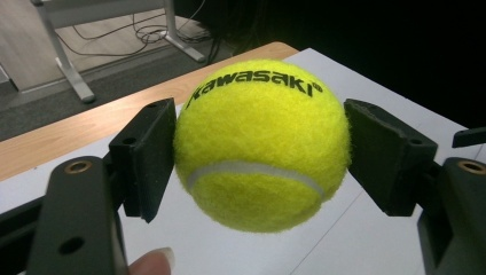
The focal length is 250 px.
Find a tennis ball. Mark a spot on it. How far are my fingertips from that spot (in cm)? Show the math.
Where the fingertips would meet: pixel (254, 126), depth ≈ 10.8 cm
Tennis ball: pixel (261, 140), depth ≈ 8.0 cm
Ahead = object depth - fingertip depth = 8.0 - 10.8 = -2.8 cm
Right of the fingertips ≈ 0.1 cm
Down from the fingertips ≈ 0.6 cm
Straight-line distance = √(ahead² + right² + down²) = √((-2.8)² + 0.1² + 0.6²) = 2.9 cm
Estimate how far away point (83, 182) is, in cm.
6.6
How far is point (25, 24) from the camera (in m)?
1.996
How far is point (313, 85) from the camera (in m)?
0.093
